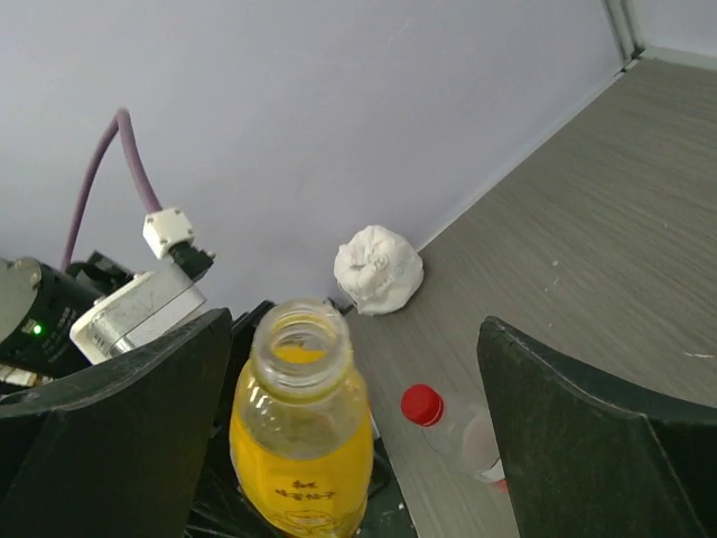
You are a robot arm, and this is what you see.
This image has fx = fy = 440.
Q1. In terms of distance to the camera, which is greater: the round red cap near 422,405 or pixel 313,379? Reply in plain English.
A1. From the camera's viewpoint, the farther of the round red cap near 422,405 and pixel 313,379 is the round red cap near 422,405.

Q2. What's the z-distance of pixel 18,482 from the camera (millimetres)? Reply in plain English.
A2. Pixel 18,482 has a depth from the camera of 59 mm.

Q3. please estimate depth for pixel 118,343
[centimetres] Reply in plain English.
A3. Pixel 118,343 appears at a camera distance of 17.6 cm.

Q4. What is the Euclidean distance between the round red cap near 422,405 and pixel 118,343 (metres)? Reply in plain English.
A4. Taking depth into account, the round red cap near 422,405 and pixel 118,343 are 0.243 m apart.

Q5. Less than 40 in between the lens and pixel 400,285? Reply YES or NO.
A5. YES

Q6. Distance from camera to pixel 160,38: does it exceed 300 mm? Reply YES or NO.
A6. YES

